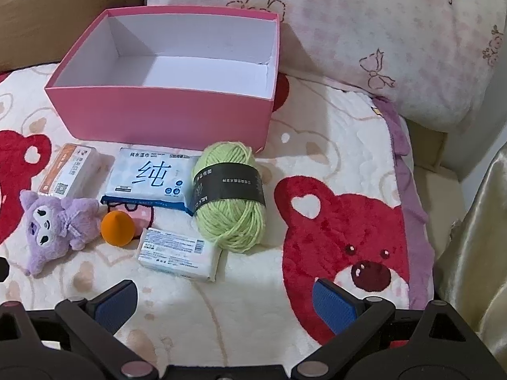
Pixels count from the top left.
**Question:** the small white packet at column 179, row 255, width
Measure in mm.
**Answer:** Maybe 43mm.

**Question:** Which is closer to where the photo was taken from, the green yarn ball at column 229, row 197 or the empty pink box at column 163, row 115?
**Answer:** Pretty sure it's the green yarn ball.

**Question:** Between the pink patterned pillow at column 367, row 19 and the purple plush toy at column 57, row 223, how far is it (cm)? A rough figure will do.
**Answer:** Straight line: 51cm.

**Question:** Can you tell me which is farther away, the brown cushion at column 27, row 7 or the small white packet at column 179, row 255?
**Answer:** The brown cushion is further away.

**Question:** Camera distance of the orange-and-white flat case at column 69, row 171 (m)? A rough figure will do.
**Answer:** Maybe 0.35m.

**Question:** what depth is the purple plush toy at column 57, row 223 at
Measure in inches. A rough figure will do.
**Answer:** The purple plush toy at column 57, row 223 sits about 12in away.

